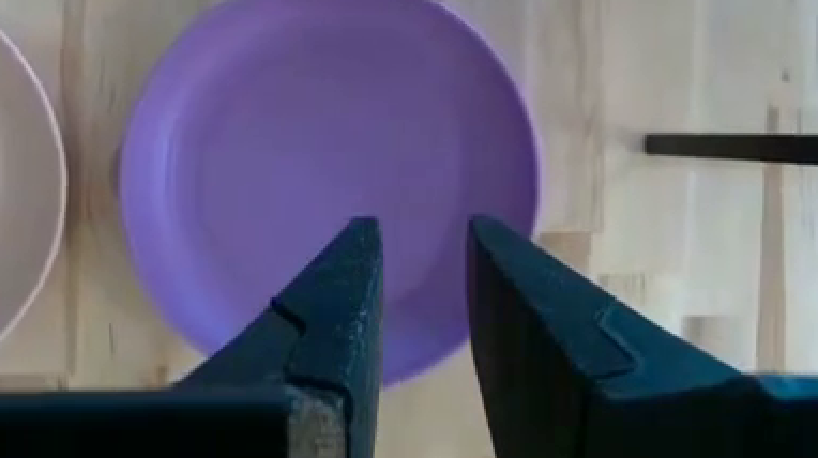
Operator: State the distance between the gripper fingertips and the purple plate at <332, 108>.
[A] 5.6 centimeters
[B] 23.9 centimeters
[C] 11.6 centimeters
Robot: [B]
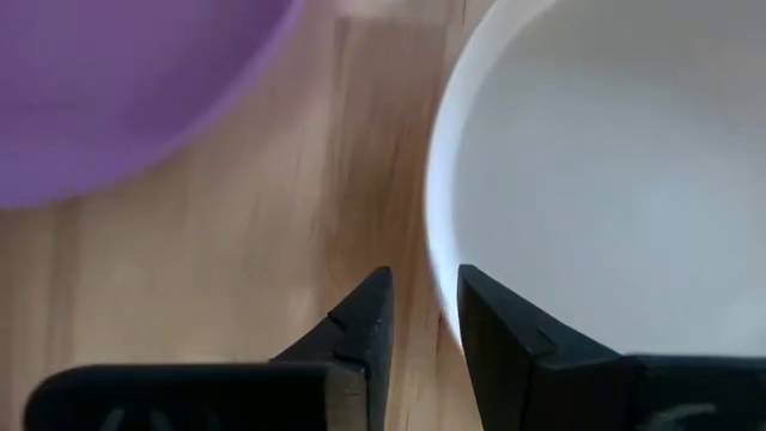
Operator: State the distance between the gripper fingertips and the purple plate at <126, 71>.
[A] 11.7 centimeters
[B] 21.6 centimeters
Robot: [A]
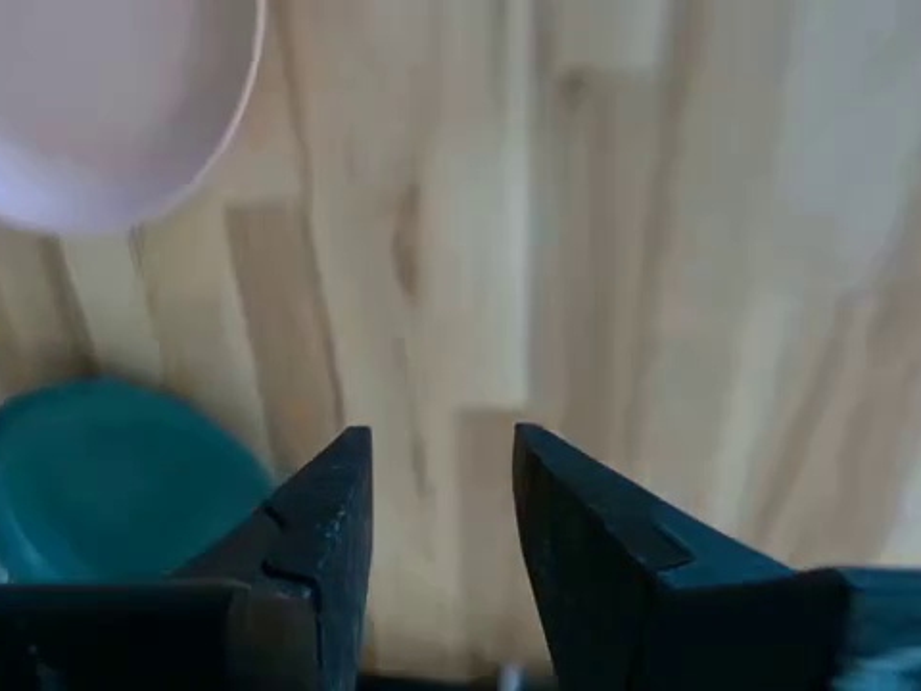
Operator: State the distance between the gripper fingertips and the pink plate at <56, 104>.
[A] 6.1 centimeters
[B] 3.0 centimeters
[C] 25.1 centimeters
[D] 12.4 centimeters
Robot: [C]
